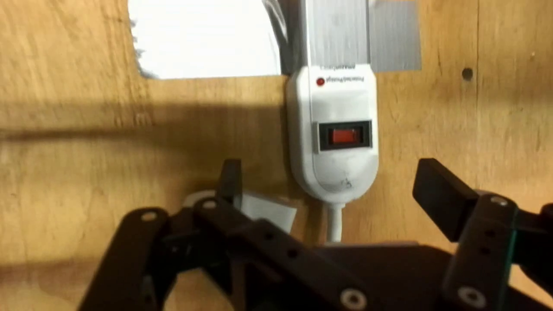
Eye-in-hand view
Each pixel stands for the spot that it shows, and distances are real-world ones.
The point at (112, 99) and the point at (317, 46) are 11.8 centimeters apart.
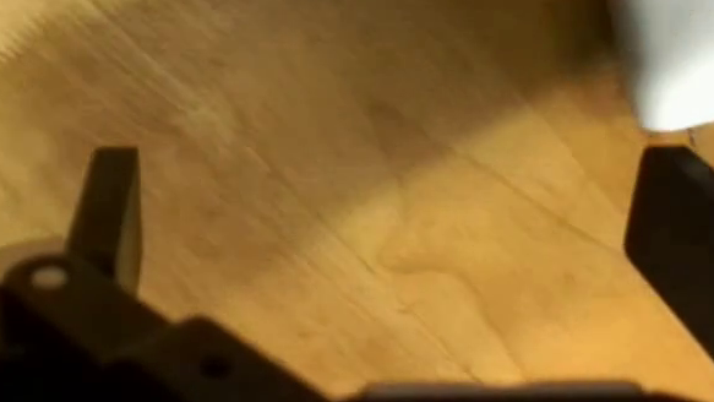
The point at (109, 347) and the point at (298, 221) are 19.7 centimeters apart.
